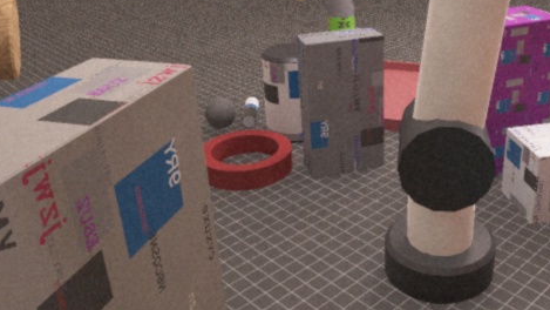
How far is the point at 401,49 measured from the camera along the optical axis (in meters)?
1.058

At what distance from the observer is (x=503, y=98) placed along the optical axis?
0.579 metres

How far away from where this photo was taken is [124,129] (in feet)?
0.865

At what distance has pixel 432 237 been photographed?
0.448 meters

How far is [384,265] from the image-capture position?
1.658 ft

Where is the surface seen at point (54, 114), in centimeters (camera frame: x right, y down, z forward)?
(-8.9, -1.7, 25.8)

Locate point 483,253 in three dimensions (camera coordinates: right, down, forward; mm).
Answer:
(165, 78, 450)

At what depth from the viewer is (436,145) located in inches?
15.71

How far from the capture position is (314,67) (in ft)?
1.954

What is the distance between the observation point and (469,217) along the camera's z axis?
17.52 inches
